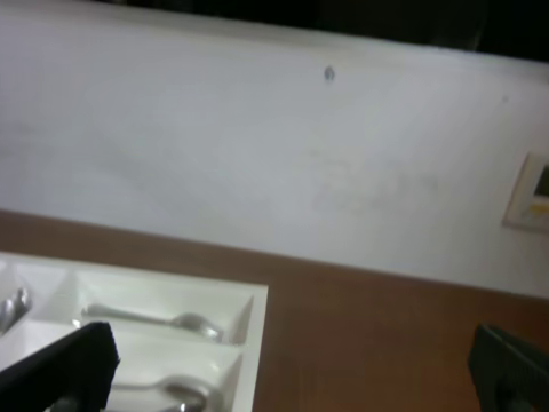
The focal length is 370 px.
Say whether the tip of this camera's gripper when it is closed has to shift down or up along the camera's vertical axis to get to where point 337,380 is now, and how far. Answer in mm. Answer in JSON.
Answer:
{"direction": "down", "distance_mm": 175}

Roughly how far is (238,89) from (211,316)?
35.8 cm

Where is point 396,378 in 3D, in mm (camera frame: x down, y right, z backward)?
(215, 152, -457)

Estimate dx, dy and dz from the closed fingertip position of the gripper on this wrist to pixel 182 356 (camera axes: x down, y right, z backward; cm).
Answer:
(13.1, -10.4, -31.6)

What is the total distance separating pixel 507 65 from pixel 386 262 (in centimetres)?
38.1

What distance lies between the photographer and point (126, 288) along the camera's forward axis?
0.50m

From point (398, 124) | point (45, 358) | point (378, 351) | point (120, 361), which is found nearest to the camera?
point (45, 358)

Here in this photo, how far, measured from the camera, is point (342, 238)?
687 mm

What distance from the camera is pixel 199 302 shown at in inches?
19.86

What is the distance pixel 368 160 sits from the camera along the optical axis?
0.63 metres

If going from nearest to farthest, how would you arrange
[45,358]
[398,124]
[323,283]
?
[45,358] < [398,124] < [323,283]

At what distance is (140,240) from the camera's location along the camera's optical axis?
0.70 metres

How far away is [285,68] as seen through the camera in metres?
0.59

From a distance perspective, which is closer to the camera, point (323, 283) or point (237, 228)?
point (323, 283)

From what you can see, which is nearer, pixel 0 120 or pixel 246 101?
pixel 246 101

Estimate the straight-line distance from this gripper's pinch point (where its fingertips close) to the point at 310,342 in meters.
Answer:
0.43

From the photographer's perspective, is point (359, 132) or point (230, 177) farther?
point (230, 177)

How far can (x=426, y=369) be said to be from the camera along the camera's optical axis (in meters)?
0.48

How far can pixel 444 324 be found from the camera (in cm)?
57.2

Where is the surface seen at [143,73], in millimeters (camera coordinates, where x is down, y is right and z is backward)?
(-220, -218, -624)

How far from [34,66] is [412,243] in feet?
2.40

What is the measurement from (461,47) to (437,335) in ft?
1.44

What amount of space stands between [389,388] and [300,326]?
142 mm

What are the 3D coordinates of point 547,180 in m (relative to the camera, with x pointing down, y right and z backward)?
(-0.043, 0.452, -0.593)

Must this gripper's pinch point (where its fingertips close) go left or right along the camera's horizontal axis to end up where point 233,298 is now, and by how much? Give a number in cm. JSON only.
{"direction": "left", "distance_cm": 5.7}

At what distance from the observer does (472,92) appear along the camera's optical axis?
0.57 metres

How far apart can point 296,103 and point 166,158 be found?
0.25 metres
